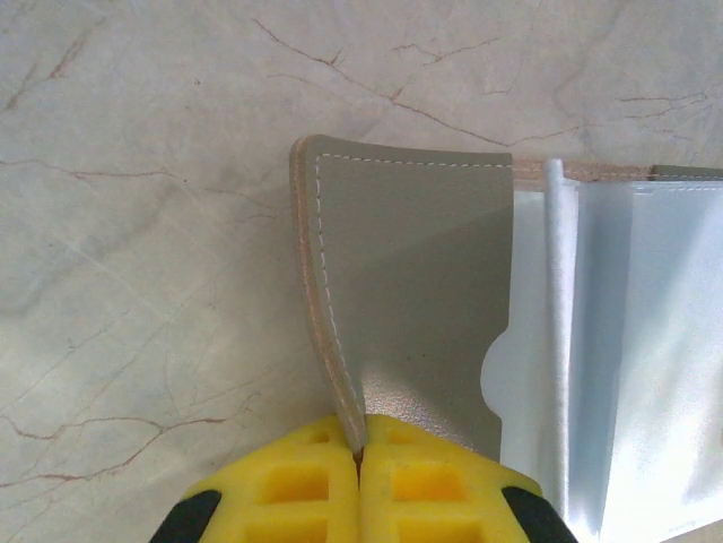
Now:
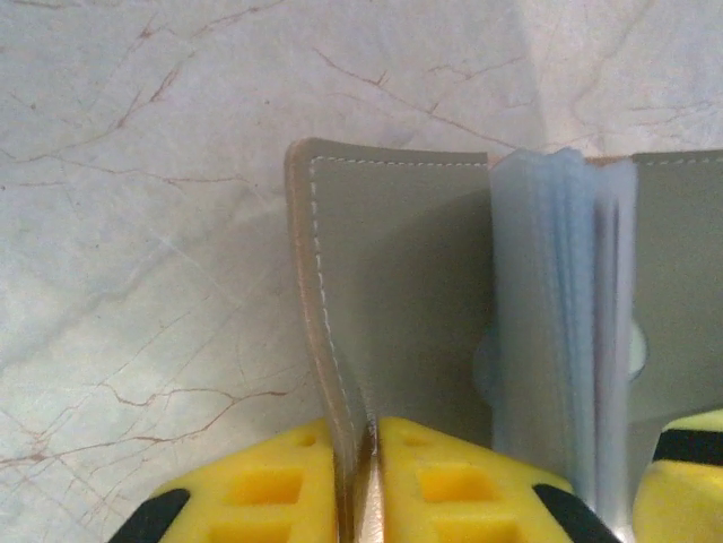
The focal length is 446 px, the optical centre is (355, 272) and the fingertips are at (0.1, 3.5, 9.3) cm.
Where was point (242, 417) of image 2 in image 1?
[171, 449]
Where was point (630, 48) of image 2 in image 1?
[622, 30]
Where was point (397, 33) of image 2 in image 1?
[354, 4]
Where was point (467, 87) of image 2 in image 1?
[436, 70]
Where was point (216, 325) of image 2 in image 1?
[138, 343]
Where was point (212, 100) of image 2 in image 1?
[129, 78]
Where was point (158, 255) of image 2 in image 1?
[65, 262]
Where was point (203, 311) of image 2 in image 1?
[123, 328]
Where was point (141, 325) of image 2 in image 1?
[45, 345]
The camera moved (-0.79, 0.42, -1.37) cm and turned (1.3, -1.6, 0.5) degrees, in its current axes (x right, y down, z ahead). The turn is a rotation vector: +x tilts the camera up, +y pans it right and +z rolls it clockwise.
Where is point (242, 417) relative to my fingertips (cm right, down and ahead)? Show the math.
Same point in image 1: (171, 449)
Lens distortion: small
Corrected for the turn = (171, 449) rotated by (-1.3, 1.6, -0.5) degrees = (185, 460)
Disparity in x = 185 - 242 = -57 px
Pixels from centre = 185 - 355 = -170 px
Depth = (focal length * move right - pixels from centre * move ahead) / disparity = (446 * (-0.79) - (-170) * (-1.37)) / (-57) = (-352.34 - 232.9) / (-57) = -585.24 / (-57) = 10.3 cm
Right of the camera = (x - centre x) * depth / focal length = (242 - 355) * 10.3 / 446 = -2.6 cm
Down from the camera = (y - centre y) * depth / focal length = (417 - 272) * 10.3 / 446 = 3.3 cm
Offset = (right, down, depth) - fingertips = (-2.6, 3.3, 10.3) - (0.1, 3.5, 9.3) = (-2.7, -0.2, 1.0) cm
Would the fingertips close on that exact spot? maybe
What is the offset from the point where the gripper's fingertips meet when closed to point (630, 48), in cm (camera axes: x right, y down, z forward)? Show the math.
Same point in image 1: (622, 30)
Lens distortion: small
Corrected for the turn = (622, 30) rotated by (-1.3, 1.6, -0.5) degrees = (634, 37)
Disparity in y = 37 - 48 = -11 px
Pixels from centre = 37 - 272 = -235 px
Depth = (focal length * move down - pixels from centre * move ahead) / disparity = (446 * 0.42 - (-235) * (-1.37)) / (-11) = (187.32 - 321.95) / (-11) = -134.63 / (-11) = 12.2 cm
Right of the camera ~ 7.6 cm
Down from the camera ~ -6.2 cm
Offset = (right, down, depth) - fingertips = (7.6, -6.2, 12.2) - (0.1, 3.5, 9.3) = (7.5, -9.7, 2.9) cm
Would the fingertips close on that exact spot? no
